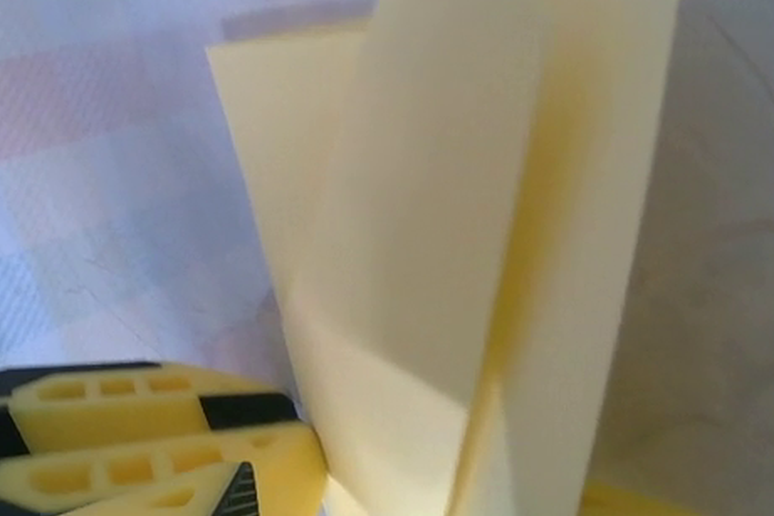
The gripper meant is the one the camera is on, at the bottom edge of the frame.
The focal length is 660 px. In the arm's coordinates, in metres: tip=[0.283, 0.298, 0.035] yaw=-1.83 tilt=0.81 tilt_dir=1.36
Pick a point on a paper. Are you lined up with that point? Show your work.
Paper: pixel (534, 407)
Spot straight below the gripper: (437, 444)
Error right in the image ≈ 0.015 m
Error up in the image ≈ 0.017 m
Image right, in the arm's axes = (cos(yaw), sin(yaw)) = (cos(-1.83), sin(-1.83)) = (-0.256, -0.967)
Image up, in the arm's axes = (-sin(yaw), cos(yaw)) = (0.967, -0.256)
Move = error right × image right + error up × image up = 0.015 × (-0.256, -0.967) + 0.017 × (0.967, -0.256) = (0.013, -0.019) m
New position = tip + move = (0.283, 0.298) + (0.013, -0.019) = (0.296, 0.279) m
Length of the move = √(0.013² + (-0.019)²) = 0.023 m
Lined up (within 0.02 m)? 0.023 ≥ 0.02, so no
